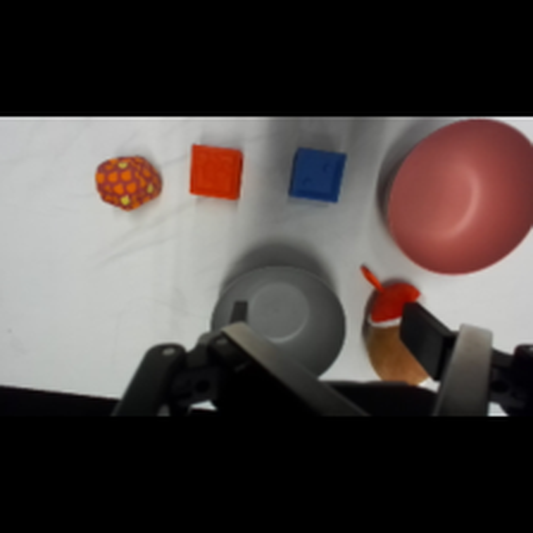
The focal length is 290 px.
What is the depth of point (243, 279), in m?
0.386
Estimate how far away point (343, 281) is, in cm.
42.0
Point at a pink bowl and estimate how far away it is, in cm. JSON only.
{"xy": [458, 196], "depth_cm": 38.6}
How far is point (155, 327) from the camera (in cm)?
44.0
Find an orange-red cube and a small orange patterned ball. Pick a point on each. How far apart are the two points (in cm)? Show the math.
Orange-red cube: pixel (217, 172), depth ≈ 33.5 cm
Small orange patterned ball: pixel (129, 182), depth ≈ 33.4 cm
Offset across the image ≈ 10.3 cm
Depth offset = 33.5 - 33.4 = 0.1 cm
Straight-line distance = sqrt(offset across the image^2 + depth offset^2) = sqrt(10.3^2 + 0.1^2) = 10.3 cm
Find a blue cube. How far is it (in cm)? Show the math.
Pixel: (317, 174)
Edge pixels: (291, 170), (340, 178)
Apparent size = sqrt((340 - 291)^2 + (178 - 170)^2) = 50 px
Real size ≈ 5.9 cm
Distance from the camera = focal length * real size / apparent size = 290 * 5.9 / 50 = 34.2 cm
